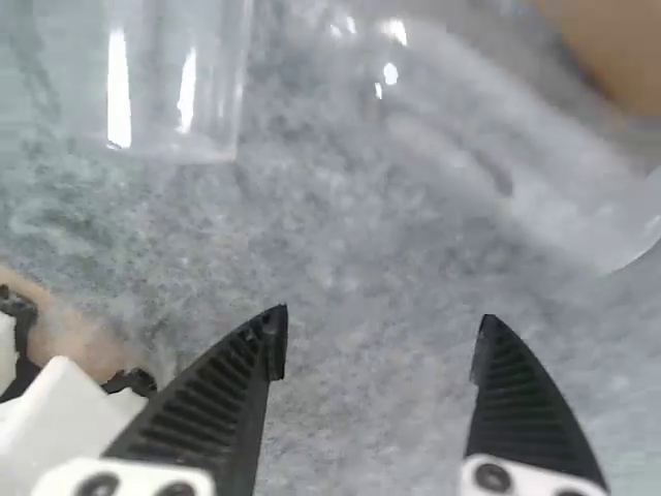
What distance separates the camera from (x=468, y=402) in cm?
19.1

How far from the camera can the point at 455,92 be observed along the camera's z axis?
14.2 centimetres

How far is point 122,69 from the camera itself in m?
0.135

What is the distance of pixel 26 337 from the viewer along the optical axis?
0.538 feet

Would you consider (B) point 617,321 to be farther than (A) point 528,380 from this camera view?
Yes

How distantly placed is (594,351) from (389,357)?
81mm

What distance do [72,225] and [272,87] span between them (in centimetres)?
7.9

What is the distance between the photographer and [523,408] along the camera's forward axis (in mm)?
93

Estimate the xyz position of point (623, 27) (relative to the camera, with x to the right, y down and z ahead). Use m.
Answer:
(0.077, -0.060, 0.125)

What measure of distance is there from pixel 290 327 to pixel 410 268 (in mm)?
49

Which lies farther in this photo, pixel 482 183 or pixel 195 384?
pixel 482 183

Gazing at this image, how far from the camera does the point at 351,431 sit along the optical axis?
0.637 feet

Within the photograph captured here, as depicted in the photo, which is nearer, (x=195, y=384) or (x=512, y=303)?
(x=195, y=384)

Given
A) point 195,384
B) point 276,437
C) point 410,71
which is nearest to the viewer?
point 195,384

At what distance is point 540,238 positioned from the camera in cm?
16.4

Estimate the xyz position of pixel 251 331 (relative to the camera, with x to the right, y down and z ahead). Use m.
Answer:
(-0.023, 0.021, 0.119)

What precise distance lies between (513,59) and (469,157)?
3.1 cm

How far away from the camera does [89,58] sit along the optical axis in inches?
5.25

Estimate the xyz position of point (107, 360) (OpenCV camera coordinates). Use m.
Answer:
(-0.085, 0.041, 0.172)

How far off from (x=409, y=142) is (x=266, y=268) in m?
0.064

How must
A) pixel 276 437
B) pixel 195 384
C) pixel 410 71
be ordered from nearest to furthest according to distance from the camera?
pixel 195 384
pixel 410 71
pixel 276 437

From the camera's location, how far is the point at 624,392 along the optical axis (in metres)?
0.194

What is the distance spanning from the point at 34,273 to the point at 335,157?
10.9cm
